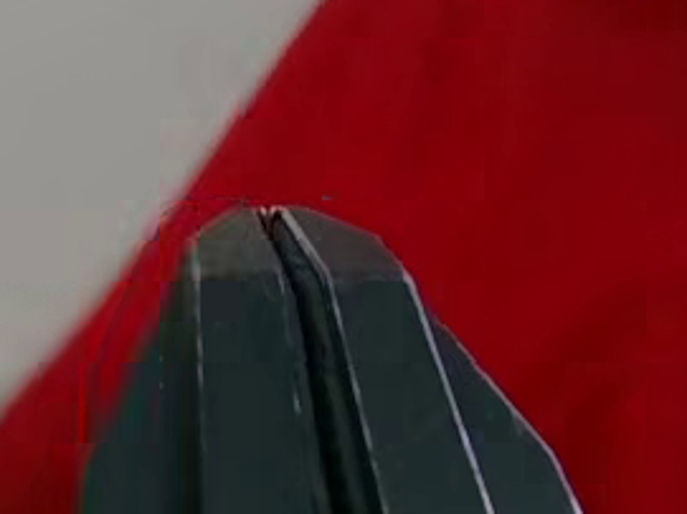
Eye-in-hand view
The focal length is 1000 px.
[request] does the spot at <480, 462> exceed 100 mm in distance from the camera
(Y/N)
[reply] N
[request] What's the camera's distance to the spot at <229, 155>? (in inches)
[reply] Maybe 8 in.
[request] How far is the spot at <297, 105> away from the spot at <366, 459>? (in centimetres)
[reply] Just about 16 cm.
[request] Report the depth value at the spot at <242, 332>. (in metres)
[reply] About 0.07 m.
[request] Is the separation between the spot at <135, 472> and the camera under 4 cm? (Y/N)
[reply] N
